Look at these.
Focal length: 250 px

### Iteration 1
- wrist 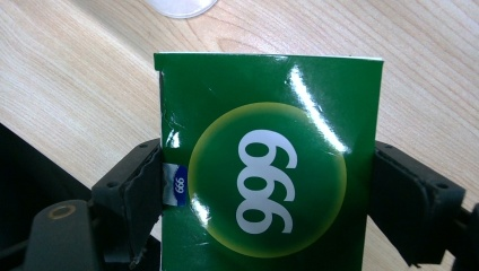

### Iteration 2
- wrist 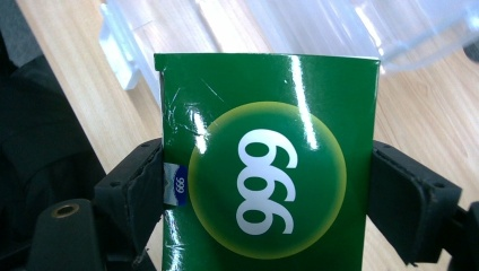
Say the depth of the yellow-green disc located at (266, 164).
Approx. 8.2 cm
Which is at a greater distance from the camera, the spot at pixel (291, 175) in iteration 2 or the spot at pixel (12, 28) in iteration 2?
The spot at pixel (12, 28) in iteration 2
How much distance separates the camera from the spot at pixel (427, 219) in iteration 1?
Approx. 6.2 cm
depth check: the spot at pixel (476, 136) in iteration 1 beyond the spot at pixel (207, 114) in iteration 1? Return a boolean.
True
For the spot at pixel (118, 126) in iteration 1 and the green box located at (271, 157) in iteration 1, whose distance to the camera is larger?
The spot at pixel (118, 126) in iteration 1
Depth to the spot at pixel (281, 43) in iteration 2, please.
Approx. 32.5 cm
